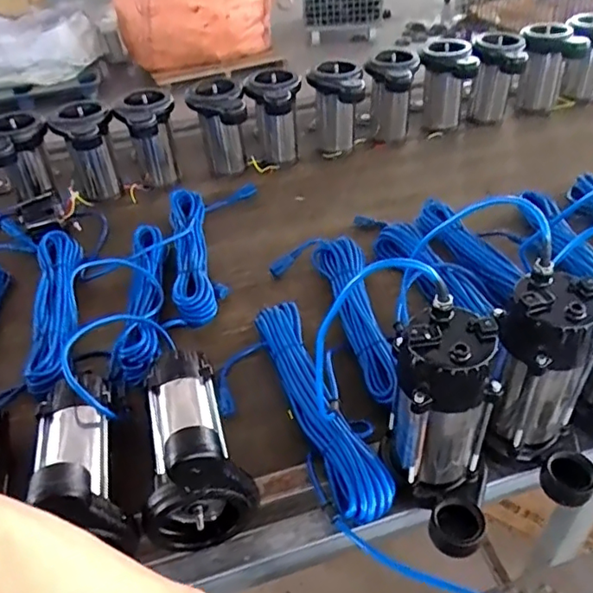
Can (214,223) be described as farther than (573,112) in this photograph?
No

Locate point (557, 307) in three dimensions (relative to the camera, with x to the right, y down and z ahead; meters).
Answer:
(0.268, 0.011, 0.577)

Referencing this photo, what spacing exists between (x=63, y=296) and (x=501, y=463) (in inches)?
28.12

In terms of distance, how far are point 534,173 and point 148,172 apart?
84.8 cm

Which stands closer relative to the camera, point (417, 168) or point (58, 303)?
point (58, 303)

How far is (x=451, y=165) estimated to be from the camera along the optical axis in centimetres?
128.7

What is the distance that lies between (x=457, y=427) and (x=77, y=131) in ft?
3.109

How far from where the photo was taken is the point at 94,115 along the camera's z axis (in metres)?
1.121

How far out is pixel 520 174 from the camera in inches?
47.83

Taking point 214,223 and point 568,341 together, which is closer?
point 568,341

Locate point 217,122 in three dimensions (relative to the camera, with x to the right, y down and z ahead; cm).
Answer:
(-16.6, -36.6, 117.9)

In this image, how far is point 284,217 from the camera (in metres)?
1.143

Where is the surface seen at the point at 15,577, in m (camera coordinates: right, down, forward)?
(-0.167, 0.167, 0.333)

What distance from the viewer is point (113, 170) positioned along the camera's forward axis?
125.8 centimetres

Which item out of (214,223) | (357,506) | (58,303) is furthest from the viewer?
(214,223)

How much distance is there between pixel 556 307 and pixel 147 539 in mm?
511

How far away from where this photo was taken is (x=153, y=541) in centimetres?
63.2

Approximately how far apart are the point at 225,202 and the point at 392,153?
0.428 metres

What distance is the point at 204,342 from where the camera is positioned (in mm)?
878

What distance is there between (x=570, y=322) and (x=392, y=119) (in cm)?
86.9

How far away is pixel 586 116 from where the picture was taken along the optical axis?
1412 mm

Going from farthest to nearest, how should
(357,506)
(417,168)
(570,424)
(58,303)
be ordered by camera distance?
(417,168)
(58,303)
(570,424)
(357,506)

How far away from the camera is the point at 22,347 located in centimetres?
103.0
